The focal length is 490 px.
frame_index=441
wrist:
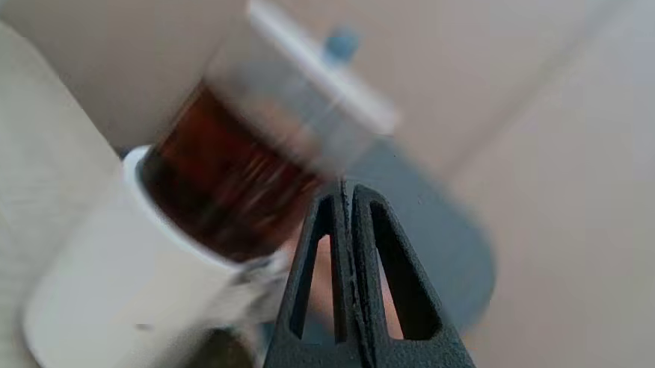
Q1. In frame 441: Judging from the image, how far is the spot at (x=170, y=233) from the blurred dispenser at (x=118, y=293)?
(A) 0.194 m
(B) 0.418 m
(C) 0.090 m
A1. C

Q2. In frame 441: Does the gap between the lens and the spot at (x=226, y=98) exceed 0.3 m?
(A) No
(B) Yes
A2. B

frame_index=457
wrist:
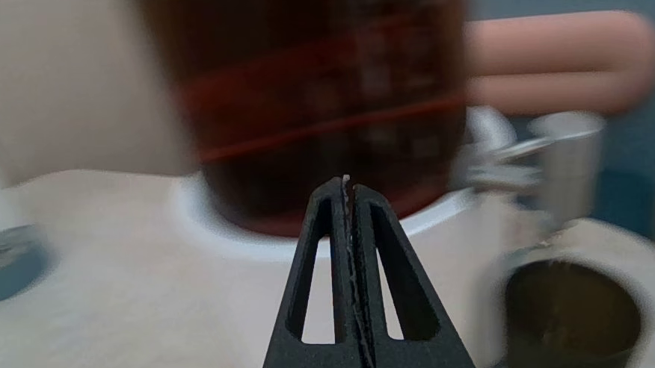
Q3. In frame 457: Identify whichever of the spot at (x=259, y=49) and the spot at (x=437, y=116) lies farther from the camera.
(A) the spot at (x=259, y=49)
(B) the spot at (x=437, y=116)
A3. B

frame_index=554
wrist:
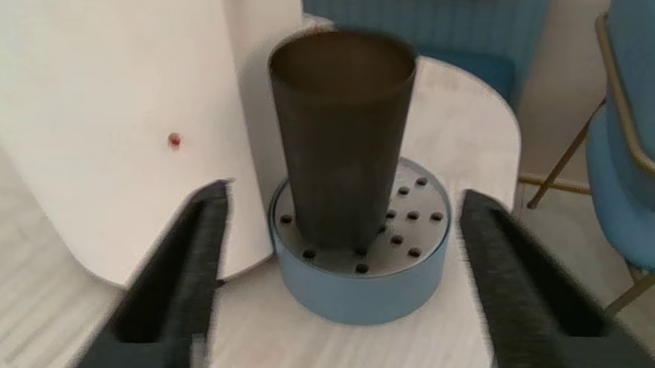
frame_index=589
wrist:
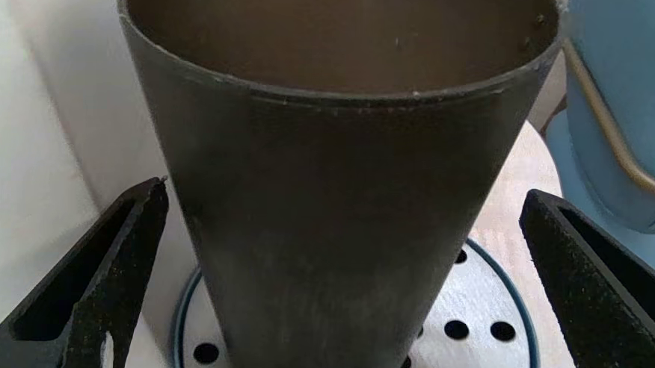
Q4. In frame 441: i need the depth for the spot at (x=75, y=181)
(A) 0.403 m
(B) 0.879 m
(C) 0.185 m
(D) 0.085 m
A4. B

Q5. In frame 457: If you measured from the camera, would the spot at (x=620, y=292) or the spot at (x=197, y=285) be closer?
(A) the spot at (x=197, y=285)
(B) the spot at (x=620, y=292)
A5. B

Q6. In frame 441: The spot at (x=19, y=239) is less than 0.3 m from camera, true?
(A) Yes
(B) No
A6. B

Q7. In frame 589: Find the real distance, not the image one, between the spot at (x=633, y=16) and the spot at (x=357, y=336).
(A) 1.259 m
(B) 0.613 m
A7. B

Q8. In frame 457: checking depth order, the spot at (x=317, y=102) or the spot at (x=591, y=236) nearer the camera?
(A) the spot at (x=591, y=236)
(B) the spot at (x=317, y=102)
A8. B

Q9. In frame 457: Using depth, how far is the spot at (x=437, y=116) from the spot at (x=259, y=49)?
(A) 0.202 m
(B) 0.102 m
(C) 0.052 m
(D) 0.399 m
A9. B

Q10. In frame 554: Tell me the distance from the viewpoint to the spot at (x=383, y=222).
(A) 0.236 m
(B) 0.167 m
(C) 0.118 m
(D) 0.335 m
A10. D

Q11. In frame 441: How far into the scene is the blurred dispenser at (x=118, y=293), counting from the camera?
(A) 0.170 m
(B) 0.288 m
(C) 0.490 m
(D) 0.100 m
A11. C

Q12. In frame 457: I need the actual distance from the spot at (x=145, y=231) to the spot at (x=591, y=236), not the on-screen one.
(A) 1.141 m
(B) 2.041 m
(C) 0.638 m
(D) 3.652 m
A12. C

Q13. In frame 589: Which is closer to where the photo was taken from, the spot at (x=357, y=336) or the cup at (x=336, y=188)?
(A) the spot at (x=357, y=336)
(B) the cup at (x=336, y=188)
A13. B

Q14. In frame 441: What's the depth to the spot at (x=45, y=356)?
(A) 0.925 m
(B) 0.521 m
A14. B

